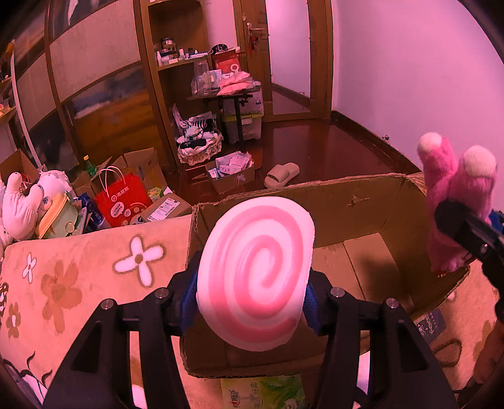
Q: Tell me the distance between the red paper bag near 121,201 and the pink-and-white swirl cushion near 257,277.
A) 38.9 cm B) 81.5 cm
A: B
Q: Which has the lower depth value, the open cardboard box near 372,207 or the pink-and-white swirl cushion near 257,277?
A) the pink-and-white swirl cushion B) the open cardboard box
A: A
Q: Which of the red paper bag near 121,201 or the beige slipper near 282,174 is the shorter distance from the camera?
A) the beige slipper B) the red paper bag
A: B
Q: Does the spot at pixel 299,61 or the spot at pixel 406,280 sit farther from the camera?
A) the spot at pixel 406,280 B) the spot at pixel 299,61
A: B
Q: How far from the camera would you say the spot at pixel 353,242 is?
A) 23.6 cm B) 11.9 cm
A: A
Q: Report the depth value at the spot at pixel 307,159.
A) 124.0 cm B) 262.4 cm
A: A
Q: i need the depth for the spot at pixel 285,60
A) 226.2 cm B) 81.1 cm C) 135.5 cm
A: C
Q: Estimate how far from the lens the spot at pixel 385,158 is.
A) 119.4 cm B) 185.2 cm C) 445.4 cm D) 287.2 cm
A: A
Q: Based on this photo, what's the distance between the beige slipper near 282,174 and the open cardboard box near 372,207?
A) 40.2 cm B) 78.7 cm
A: B
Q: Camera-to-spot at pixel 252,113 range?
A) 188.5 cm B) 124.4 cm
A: B
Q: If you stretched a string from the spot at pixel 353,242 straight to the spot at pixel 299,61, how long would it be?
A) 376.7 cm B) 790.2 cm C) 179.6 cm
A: C
